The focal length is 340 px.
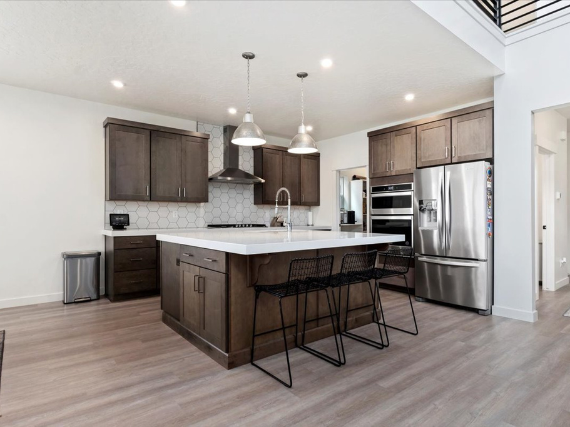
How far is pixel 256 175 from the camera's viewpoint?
20.3ft

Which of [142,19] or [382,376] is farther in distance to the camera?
[142,19]

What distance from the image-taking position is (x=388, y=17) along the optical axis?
103 inches

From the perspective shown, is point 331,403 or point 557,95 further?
point 557,95

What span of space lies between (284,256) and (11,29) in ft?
9.78

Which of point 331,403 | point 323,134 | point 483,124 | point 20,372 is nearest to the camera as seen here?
point 331,403

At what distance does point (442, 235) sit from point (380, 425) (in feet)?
9.46

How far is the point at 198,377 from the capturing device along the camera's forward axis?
233cm

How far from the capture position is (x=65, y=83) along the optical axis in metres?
4.11

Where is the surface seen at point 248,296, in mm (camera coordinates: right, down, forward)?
(-275, 621, 2539)

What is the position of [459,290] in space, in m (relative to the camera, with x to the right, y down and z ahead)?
(2.07, 0.91, 3.90)

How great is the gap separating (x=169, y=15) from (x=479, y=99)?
4.04 m

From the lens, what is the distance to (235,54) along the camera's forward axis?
3264 millimetres

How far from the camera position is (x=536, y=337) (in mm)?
2944

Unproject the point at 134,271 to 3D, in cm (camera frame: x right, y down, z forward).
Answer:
(-199, 77, 456)

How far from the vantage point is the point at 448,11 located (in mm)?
2788

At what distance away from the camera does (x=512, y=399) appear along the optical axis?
77.3 inches

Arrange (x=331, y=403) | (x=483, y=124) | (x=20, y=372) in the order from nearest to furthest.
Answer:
1. (x=331, y=403)
2. (x=20, y=372)
3. (x=483, y=124)

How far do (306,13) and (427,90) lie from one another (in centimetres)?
229

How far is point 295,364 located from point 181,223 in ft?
11.9

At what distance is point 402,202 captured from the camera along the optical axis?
4809 millimetres

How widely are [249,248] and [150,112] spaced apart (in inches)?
157
